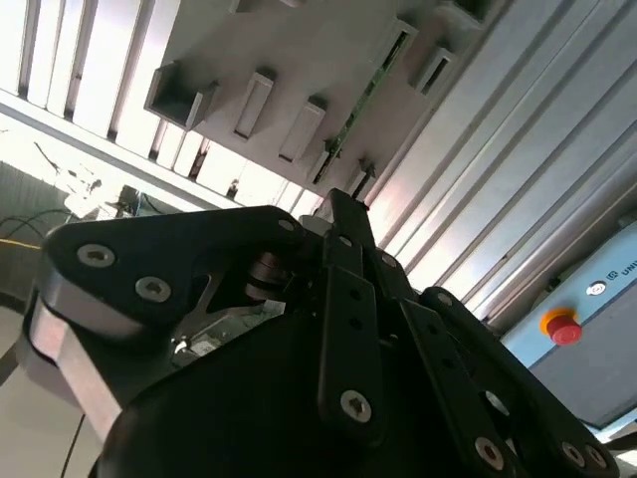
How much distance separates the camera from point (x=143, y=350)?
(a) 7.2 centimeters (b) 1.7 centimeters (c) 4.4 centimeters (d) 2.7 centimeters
(a)
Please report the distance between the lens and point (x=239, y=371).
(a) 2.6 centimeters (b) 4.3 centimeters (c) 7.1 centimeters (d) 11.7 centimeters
(c)
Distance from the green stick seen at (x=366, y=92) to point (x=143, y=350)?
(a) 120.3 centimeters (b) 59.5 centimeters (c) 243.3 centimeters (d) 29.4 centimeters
(d)
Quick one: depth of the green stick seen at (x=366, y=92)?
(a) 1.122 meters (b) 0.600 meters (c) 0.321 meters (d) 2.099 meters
(c)
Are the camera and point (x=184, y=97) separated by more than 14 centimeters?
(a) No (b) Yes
(b)
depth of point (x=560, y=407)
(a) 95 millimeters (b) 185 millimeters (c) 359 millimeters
(a)
